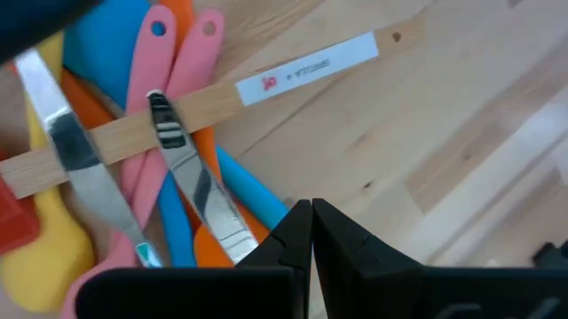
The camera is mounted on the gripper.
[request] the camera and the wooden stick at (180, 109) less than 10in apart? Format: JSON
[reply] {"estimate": true}
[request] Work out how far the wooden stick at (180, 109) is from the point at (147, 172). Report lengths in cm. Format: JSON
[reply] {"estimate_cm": 3.9}
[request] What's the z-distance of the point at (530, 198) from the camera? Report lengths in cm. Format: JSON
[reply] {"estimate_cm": 26.2}
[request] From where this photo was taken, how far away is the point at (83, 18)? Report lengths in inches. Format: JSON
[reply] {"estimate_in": 5.4}
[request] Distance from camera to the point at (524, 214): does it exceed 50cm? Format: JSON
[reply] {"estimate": false}
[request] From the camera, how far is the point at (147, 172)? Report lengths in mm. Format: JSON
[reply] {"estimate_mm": 151}
